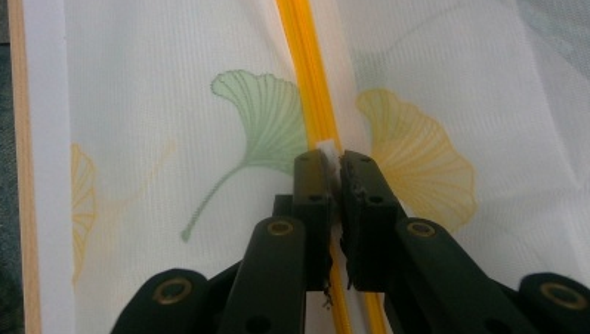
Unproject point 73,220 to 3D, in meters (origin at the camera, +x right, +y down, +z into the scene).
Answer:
(-0.073, 0.018, 0.107)

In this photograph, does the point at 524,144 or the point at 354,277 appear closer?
the point at 354,277

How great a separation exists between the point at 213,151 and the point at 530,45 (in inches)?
4.96

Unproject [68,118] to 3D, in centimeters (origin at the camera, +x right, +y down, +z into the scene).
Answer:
(-9.0, -1.9, 12.9)

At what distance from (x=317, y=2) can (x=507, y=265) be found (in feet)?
0.34

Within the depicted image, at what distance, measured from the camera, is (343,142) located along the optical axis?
103 millimetres

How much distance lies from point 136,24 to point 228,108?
0.06 metres

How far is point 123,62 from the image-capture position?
0.417 feet

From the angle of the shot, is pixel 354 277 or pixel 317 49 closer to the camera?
pixel 354 277

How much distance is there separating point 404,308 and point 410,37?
0.328 feet

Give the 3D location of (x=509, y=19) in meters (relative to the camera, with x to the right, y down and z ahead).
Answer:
(0.084, -0.058, 0.123)

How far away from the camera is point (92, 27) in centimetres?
12.9

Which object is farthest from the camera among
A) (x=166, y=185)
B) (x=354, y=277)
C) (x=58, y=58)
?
(x=58, y=58)

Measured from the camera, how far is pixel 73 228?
10.7 cm

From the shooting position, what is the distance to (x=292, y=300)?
0.173 feet

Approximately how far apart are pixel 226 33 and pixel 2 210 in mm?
188

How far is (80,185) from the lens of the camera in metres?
0.11

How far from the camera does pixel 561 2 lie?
12.5 centimetres

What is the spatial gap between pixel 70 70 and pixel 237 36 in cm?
7.4

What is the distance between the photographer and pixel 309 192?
7.8 cm

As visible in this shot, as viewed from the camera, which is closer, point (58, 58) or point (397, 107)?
point (397, 107)

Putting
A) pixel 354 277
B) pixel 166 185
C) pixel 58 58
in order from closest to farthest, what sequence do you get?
pixel 354 277 → pixel 166 185 → pixel 58 58

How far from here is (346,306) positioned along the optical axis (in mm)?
92
